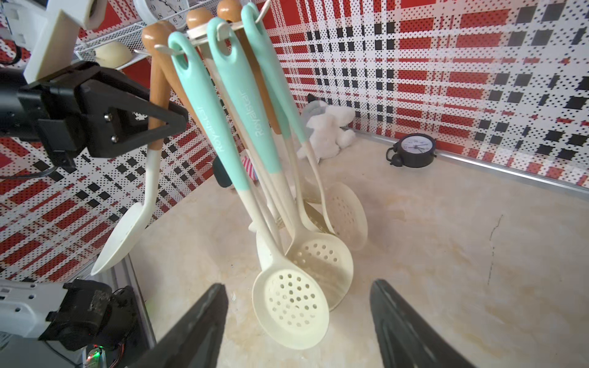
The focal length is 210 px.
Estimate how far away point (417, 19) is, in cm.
43.7
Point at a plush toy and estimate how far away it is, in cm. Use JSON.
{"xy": [324, 118], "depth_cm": 58.3}
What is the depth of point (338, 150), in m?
0.651
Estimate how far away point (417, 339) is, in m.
0.062
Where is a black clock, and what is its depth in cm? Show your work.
Position in the image: (414, 148)
Edge pixels: (387, 150), (434, 150)
Apparent size = 434 − 387 = 47 px
True size ≈ 12.0 cm
Depth = focal length × true size ÷ apparent size = 210 × 12.0 ÷ 47 = 53.6 cm
